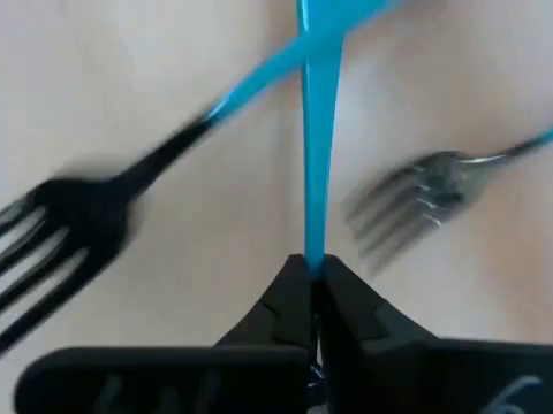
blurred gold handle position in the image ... Not in this picture
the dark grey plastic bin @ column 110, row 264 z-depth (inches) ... No dark grey plastic bin visible
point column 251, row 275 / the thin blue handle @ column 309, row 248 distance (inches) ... 0.9
